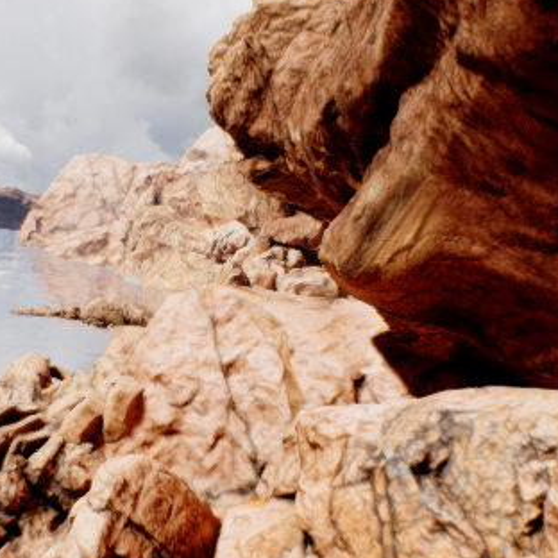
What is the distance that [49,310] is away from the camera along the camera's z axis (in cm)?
6145

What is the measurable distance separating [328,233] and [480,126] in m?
5.06

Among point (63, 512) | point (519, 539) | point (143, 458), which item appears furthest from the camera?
point (63, 512)

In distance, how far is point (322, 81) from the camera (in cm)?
1699

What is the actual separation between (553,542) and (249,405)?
10413 millimetres

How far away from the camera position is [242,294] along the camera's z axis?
20.9m

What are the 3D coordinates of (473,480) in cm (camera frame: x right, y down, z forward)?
(364, 397, 1217)

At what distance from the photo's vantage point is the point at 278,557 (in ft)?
51.3

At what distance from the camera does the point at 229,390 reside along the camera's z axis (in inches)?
790

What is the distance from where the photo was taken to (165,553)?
49.1ft

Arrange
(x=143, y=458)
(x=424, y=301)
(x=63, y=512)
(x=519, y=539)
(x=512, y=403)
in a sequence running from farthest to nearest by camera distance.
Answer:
(x=63, y=512), (x=143, y=458), (x=424, y=301), (x=512, y=403), (x=519, y=539)

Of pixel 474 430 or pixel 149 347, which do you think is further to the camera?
pixel 149 347

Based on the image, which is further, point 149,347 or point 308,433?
point 149,347

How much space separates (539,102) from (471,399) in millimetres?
6279

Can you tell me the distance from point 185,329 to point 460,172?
11875 mm

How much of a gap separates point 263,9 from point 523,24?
43424 millimetres

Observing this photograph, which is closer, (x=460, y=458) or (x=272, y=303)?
(x=460, y=458)

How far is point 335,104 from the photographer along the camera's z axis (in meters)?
16.3

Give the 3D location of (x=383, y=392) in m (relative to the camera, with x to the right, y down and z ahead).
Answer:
(2.85, 3.33, 17.55)

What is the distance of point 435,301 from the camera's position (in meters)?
14.2

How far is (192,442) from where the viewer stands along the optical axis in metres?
20.2

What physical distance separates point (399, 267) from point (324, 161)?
5.55m

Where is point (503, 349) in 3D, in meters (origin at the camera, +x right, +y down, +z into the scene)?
(4.67, 1.56, 13.65)
